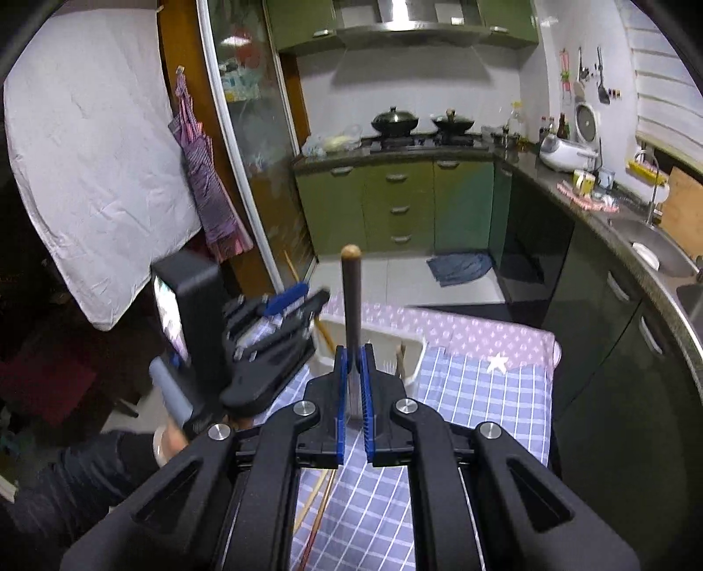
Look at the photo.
Input: Where along the depth axis is the point at [471, 149], counting from the camera? Report lengths in m. Just the number.
Output: 1.371
Input: Please estimate how far the point at [471, 149] lies from the point at [534, 447]. Report lengths in m. Just the number.
Output: 1.611
Input: For the point at [337, 151] and the point at [534, 447], which is farther from the camera?
Output: point at [337, 151]
Input: Is the point at [514, 212] nearer the camera than the point at [377, 508] is?
Output: No.
Input: Would you say the point at [179, 149] or the point at [536, 430] is farther from the camera?
Output: point at [179, 149]
